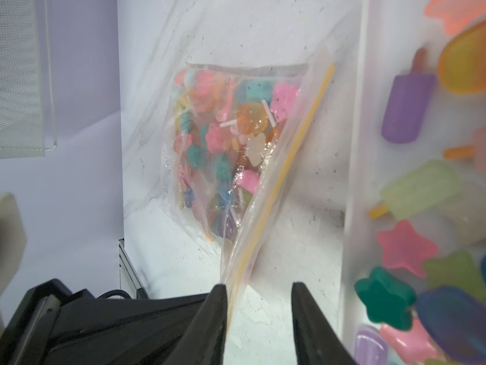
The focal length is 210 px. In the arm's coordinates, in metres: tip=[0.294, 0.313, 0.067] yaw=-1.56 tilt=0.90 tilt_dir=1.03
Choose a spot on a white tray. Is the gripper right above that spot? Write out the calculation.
White tray: pixel (397, 30)
Going straight down, the gripper lands at: (316, 261)
Gap right in the image ≈ 0.041 m
Gap up in the image ≈ 0.112 m
Image right, in the arm's axes = (cos(yaw), sin(yaw)) = (cos(-1.56), sin(-1.56)) = (0.011, -1.000)
Image up, in the arm's axes = (-sin(yaw), cos(yaw)) = (1.000, 0.011)
Move = gap right · image right + gap up · image up = 0.041 · (0.011, -1.000) + 0.112 · (1.000, 0.011) = (0.112, -0.040) m
Goal = tip + move = (0.294, 0.313) + (0.112, -0.040) = (0.406, 0.273) m
Distance to move = √(0.112² + (-0.040)²) = 0.119 m
Lined up (within 0.02 m)? 0.119 ≥ 0.02, so no
